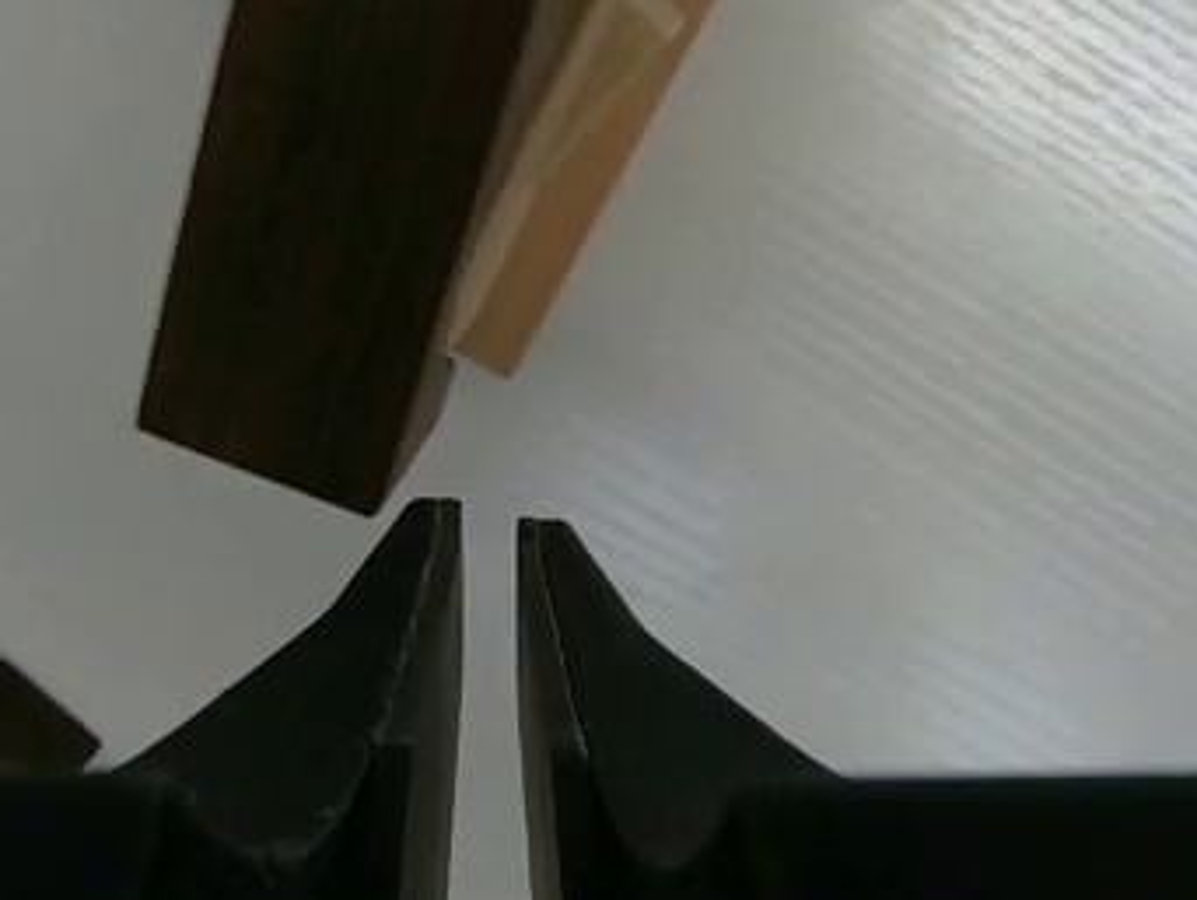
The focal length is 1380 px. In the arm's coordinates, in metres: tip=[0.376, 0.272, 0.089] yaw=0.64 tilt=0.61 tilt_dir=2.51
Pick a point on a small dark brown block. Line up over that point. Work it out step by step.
Small dark brown block: at (5, 723)
Where the gripper would land: (600, 312)
Gap right in the picture: about -0.127 m
Gap up in the picture: about -0.095 m
Picture right, in the arm's axes = (cos(yaw), sin(yaw)) = (cos(0.64), sin(0.64)) = (0.802, 0.597)
Picture up, in the arm's axes = (-sin(yaw), cos(yaw)) = (-0.597, 0.802)
Move = gap right * picture right + gap up * picture up = -0.127 * (0.802, 0.597) + (-0.095) * (-0.597, 0.802) = (-0.045, -0.152) m
New position = tip + move = (0.376, 0.272) + (-0.045, -0.152) = (0.331, 0.120) m
Distance to move = sqrt((-0.045)^2 + (-0.152)^2) = 0.159 m
Lined up to begin with (within 0.02 m)? 0.159 >= 0.02, so no
